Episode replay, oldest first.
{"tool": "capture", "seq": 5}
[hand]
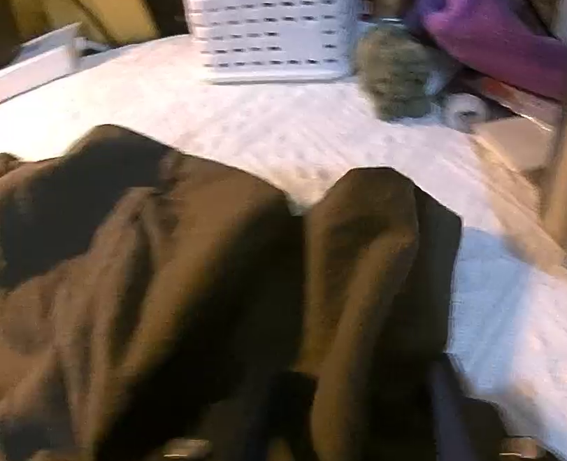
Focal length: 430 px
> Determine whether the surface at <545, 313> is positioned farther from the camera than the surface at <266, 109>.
No.
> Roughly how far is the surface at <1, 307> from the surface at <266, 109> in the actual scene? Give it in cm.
16.5 centimeters.
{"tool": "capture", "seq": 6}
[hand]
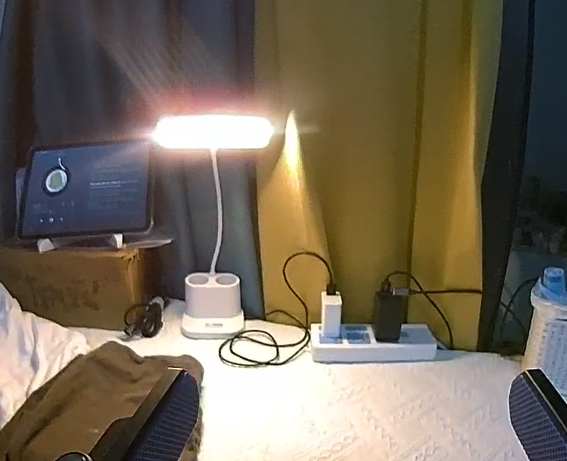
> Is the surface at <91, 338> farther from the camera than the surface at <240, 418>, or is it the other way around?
The surface at <91, 338>.
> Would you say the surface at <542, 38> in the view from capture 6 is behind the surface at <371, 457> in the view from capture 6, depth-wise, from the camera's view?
Yes.
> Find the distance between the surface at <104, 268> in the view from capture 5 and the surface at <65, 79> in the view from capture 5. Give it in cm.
24.7 centimeters.
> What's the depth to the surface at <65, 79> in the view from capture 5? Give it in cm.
31.4 centimeters.
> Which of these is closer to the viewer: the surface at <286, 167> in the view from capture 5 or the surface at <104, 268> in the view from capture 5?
The surface at <104, 268> in the view from capture 5.
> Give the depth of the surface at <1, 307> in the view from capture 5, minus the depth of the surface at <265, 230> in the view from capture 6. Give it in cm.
-51.5 centimeters.
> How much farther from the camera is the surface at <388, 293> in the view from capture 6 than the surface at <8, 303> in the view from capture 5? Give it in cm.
45.0 centimeters.
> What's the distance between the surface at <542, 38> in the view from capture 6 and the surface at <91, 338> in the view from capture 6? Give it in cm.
81.5 centimeters.
